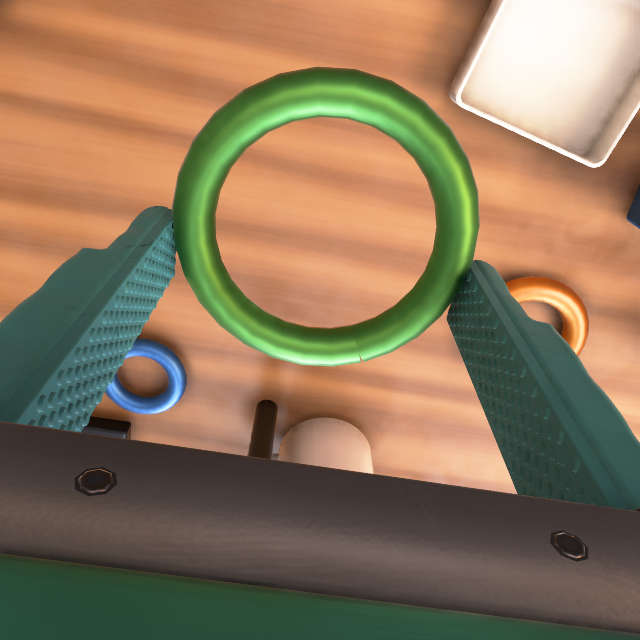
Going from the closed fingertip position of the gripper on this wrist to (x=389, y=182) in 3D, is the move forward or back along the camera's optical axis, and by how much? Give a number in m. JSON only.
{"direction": "forward", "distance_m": 0.237}

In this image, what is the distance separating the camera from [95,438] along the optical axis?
0.077m

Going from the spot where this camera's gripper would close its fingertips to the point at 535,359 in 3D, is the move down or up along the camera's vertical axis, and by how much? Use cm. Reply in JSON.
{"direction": "down", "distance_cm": 2.8}

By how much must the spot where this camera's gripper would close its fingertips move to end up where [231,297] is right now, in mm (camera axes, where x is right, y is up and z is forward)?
(-29, -11, -7)

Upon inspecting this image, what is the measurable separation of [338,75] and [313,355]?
0.298ft

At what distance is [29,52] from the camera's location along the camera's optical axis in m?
0.406

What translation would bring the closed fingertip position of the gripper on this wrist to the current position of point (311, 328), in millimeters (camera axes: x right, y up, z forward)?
(-2, -22, 4)

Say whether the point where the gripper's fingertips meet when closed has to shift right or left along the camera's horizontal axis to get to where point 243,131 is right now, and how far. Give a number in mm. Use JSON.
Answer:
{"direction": "left", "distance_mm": 22}

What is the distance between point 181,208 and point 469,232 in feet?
0.296

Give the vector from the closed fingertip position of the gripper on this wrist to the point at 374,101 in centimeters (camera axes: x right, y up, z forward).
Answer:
(1.6, 4.4, -3.7)

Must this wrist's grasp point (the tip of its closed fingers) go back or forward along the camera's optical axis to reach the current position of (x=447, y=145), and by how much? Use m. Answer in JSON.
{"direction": "back", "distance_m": 0.031}

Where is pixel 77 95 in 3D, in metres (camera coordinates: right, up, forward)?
(-0.170, 0.158, 0.418)

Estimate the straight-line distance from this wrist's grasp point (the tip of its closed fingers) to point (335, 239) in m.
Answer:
0.262

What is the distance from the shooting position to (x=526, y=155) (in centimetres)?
43.4

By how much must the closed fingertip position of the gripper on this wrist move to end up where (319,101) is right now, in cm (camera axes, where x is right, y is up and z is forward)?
(0.1, 4.4, -3.7)

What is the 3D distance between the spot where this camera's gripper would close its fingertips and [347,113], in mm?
54

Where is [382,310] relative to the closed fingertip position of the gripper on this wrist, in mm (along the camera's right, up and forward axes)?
(52, -11, 286)

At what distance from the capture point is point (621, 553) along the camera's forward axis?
0.246ft

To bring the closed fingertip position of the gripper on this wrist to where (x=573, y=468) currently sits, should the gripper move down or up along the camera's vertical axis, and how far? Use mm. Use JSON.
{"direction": "down", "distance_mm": 47}

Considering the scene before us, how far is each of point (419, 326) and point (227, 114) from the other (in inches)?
3.60
